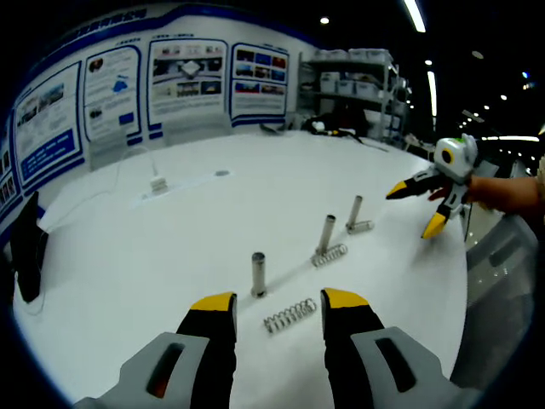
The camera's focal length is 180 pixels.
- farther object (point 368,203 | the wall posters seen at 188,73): the wall posters seen at 188,73
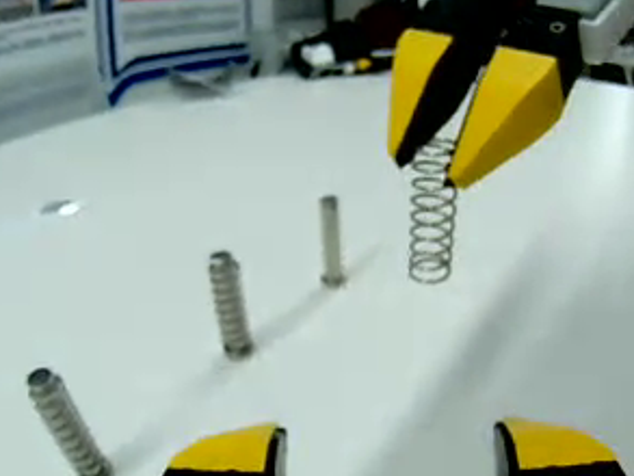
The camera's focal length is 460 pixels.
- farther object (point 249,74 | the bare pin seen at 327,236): point 249,74
